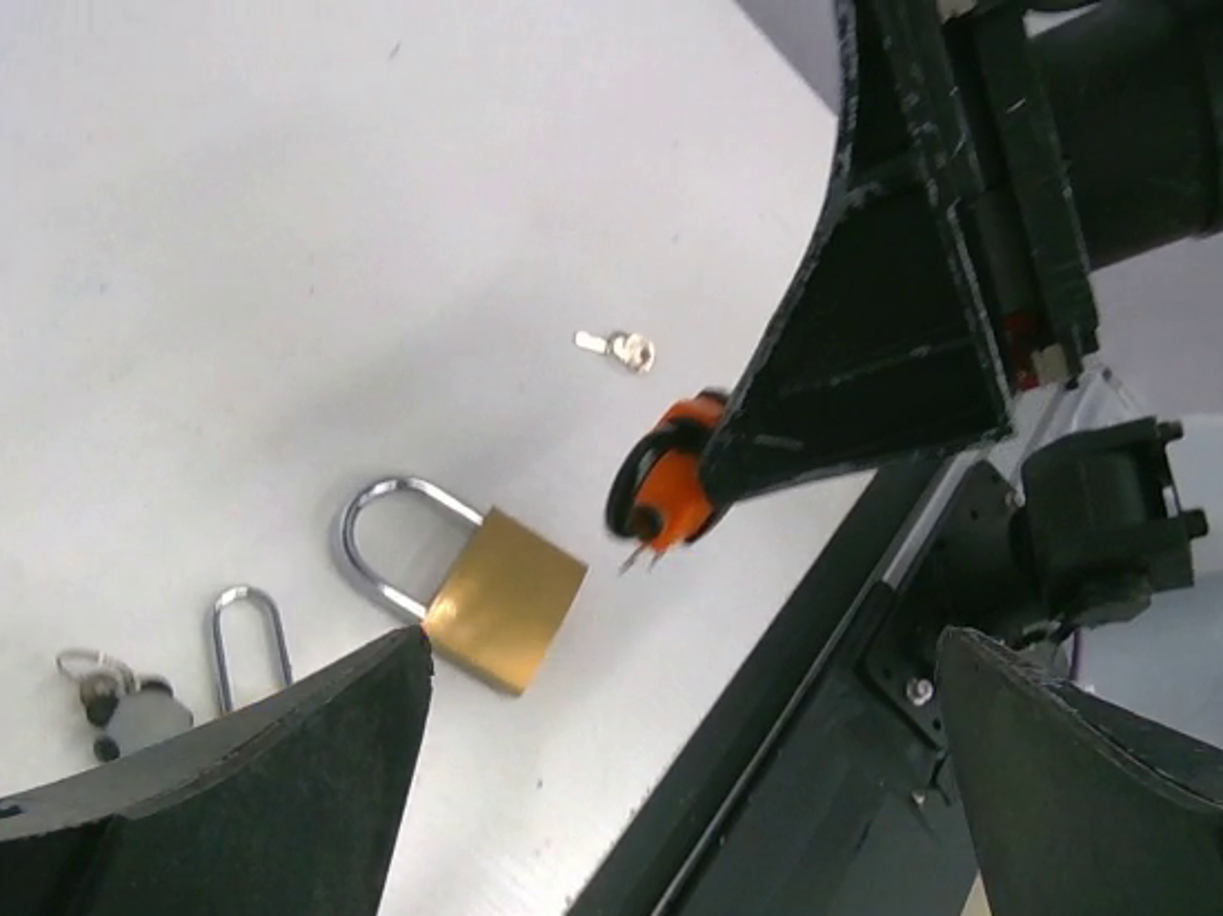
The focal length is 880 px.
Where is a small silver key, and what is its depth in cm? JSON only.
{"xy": [621, 345], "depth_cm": 45.1}
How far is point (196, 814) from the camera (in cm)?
8.1
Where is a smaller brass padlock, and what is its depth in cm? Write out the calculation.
Position in the image: (496, 612)
Edge pixels: (348, 509), (554, 632)
Span in the image = sqrt((554 - 348)^2 + (632 - 509)^2) = 240 px
True span: about 9.6 cm
Distance = focal length * true span / span in the image = 880 * 9.6 / 240 = 35.2 cm
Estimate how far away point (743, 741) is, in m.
0.41
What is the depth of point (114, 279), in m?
0.33
